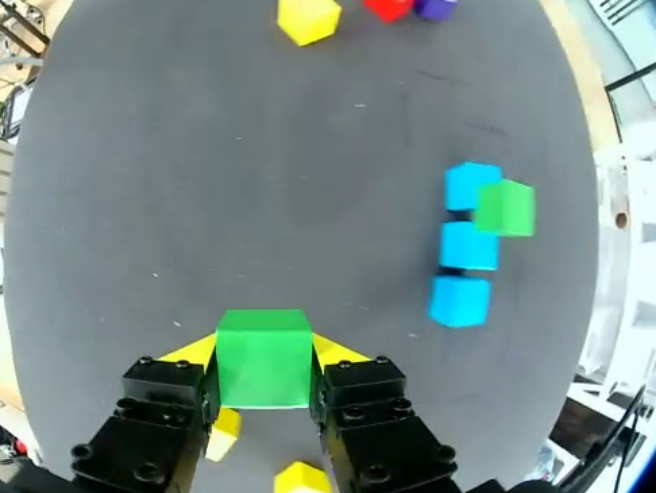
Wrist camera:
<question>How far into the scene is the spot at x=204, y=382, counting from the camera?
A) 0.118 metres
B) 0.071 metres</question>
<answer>B</answer>
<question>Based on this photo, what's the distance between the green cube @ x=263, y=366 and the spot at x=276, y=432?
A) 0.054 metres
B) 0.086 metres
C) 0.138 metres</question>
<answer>C</answer>
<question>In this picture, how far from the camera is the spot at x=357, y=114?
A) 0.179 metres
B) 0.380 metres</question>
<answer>A</answer>
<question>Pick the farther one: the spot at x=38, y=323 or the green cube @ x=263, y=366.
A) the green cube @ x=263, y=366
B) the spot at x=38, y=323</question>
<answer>B</answer>
